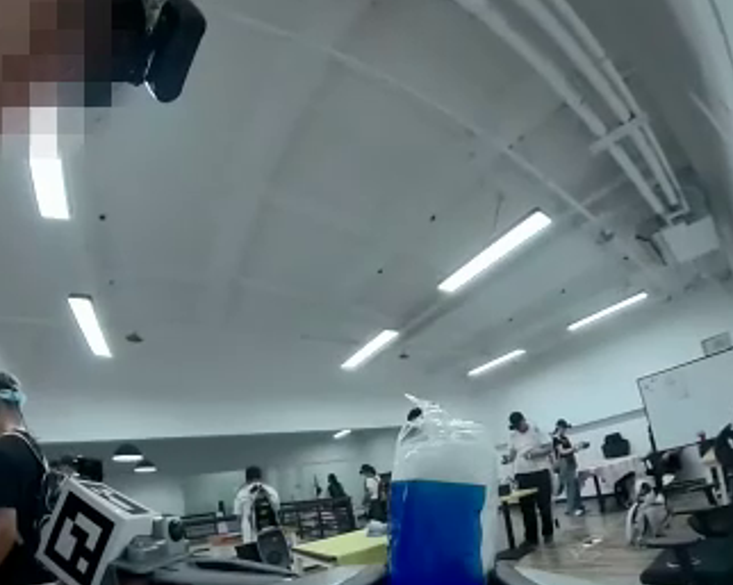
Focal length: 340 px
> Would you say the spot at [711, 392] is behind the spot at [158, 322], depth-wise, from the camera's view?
no
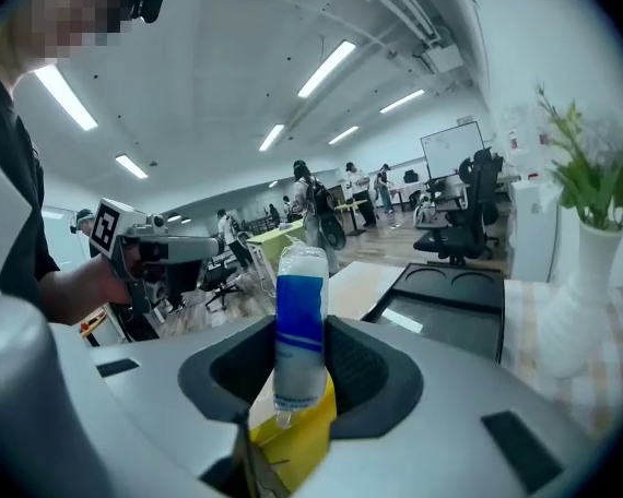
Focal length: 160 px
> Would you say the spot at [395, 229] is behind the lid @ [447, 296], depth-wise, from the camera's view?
yes
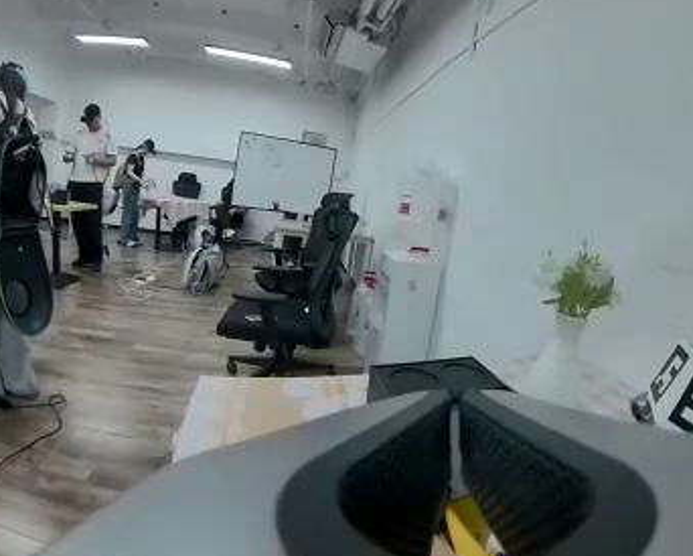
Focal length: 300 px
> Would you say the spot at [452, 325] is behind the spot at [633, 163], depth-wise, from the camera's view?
yes
